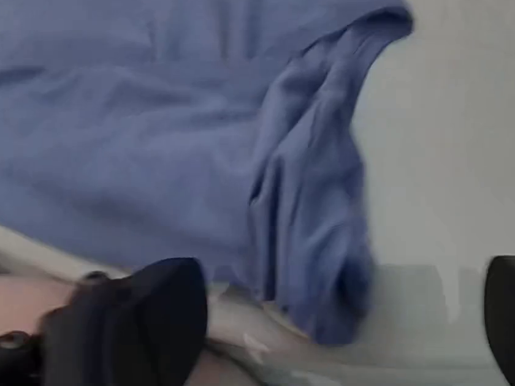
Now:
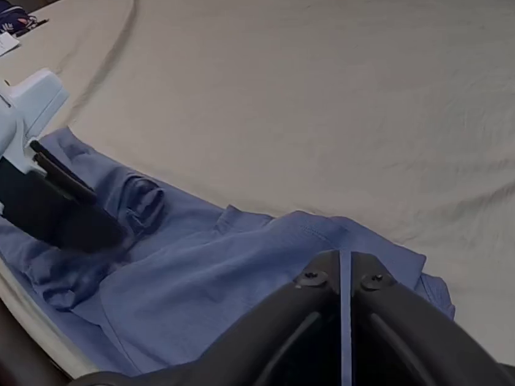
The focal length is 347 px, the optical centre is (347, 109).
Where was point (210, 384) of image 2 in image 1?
on the gripper
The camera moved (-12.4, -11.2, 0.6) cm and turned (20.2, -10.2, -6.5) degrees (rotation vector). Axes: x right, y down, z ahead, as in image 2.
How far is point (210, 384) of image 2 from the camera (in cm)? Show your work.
Match in image 1: it moves with the camera, so can't triangulate
Depth by eye ≈ 4.6 cm
